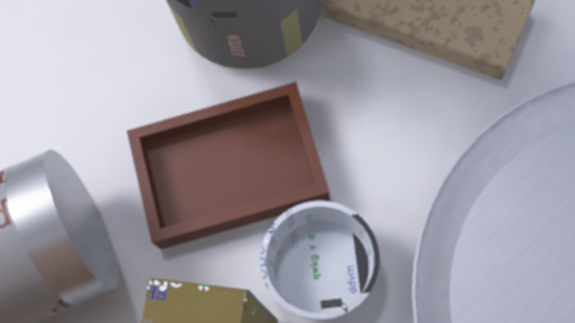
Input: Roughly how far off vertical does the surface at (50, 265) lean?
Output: 48 degrees.
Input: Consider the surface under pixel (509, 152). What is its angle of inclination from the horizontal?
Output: 17 degrees.
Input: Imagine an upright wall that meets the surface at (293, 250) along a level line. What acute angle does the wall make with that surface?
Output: 90 degrees.
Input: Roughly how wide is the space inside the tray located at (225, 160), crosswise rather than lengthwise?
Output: 4.1 centimetres.
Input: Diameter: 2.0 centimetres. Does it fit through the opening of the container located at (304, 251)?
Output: Yes.
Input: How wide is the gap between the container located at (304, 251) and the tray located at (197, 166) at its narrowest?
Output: 0.5 centimetres.
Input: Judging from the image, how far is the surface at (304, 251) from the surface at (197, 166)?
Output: 5.9 centimetres.
